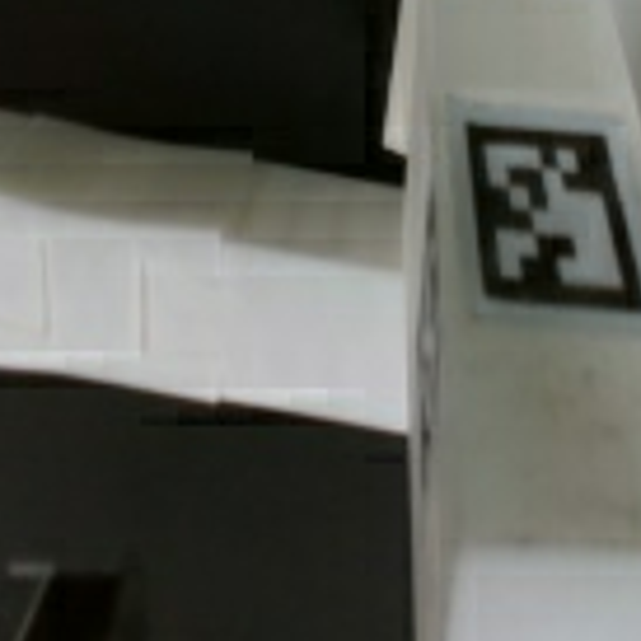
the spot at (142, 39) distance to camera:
172 mm
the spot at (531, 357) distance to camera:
79 mm
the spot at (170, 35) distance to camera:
171 mm
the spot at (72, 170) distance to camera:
163 mm
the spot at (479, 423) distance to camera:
75 mm
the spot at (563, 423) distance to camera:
75 mm
